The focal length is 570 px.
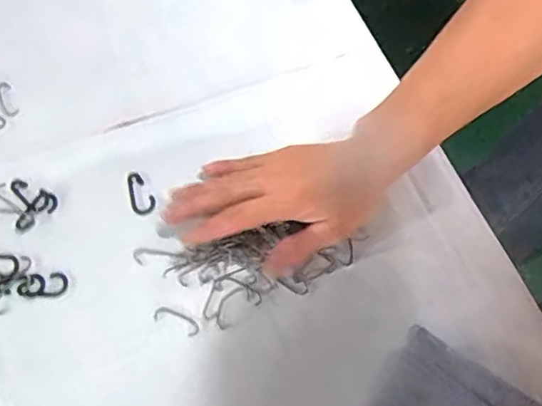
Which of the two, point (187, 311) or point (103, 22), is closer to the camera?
point (187, 311)

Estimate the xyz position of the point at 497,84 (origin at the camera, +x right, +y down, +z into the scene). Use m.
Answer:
(0.141, -0.074, 0.360)

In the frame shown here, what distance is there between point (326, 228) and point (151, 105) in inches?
7.37

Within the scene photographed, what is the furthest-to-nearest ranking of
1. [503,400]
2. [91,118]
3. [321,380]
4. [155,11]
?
[155,11] > [91,118] > [321,380] > [503,400]

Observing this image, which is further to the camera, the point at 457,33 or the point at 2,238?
the point at 2,238

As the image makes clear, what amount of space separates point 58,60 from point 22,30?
2.02 inches

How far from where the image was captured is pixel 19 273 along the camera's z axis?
41.4 cm

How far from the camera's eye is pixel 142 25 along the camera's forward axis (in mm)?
505

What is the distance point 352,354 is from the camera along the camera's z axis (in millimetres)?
403

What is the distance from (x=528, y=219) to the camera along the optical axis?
665 millimetres

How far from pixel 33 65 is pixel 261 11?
0.686ft

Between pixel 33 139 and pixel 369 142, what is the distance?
0.269 meters

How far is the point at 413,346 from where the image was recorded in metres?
0.384

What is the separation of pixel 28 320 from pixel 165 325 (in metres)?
0.099

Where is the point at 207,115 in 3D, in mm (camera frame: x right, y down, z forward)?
(-54, -73, 473)

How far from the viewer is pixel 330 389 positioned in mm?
395

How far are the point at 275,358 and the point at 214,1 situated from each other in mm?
324

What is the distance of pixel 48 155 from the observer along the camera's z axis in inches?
17.68

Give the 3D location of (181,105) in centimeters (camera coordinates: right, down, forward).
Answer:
(-7.6, -8.2, 47.6)

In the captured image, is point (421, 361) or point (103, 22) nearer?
point (421, 361)

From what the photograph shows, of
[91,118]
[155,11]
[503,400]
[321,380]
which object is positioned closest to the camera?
[503,400]

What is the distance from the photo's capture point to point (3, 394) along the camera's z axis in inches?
15.15

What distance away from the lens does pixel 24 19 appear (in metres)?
0.503
